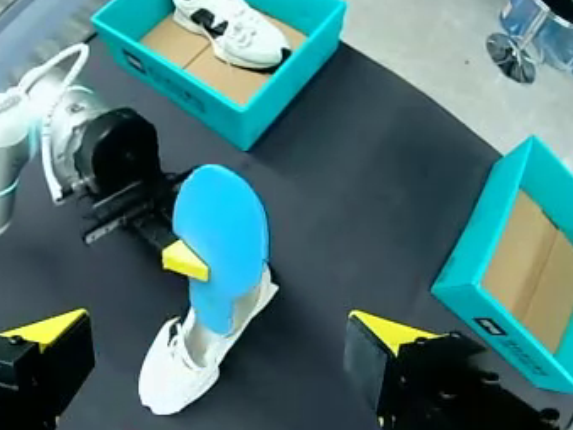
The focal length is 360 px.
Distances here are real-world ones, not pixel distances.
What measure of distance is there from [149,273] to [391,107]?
1.749 feet

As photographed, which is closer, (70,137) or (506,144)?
(70,137)

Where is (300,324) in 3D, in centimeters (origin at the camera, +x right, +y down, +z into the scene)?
(2.5, 17.2, 54.5)

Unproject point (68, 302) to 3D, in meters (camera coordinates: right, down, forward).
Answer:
(-0.372, 0.162, 0.523)

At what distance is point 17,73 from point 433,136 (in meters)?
0.954

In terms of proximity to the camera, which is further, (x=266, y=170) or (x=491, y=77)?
(x=491, y=77)

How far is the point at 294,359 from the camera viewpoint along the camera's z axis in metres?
0.531

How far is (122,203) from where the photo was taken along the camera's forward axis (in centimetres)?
29.8

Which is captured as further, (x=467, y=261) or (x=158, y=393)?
(x=467, y=261)

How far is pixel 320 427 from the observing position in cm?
50.6

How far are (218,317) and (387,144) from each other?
0.443 meters

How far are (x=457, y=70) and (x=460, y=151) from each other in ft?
4.369

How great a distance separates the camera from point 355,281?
56.6 cm

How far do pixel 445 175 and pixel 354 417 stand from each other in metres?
0.449

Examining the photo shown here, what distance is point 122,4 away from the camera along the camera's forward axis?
1.782 ft

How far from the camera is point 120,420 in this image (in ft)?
1.580

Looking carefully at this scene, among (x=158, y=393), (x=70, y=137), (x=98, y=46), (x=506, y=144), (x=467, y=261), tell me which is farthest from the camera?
(x=506, y=144)

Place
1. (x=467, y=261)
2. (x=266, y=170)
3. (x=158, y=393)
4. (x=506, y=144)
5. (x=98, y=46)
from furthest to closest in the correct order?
(x=506, y=144), (x=98, y=46), (x=266, y=170), (x=467, y=261), (x=158, y=393)

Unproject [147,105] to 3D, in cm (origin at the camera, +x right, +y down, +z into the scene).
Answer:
(-26.2, -20.9, 62.0)

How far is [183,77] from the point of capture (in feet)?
1.601

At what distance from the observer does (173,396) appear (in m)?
0.446

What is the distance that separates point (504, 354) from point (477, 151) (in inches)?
15.36

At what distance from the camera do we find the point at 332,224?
0.586 m
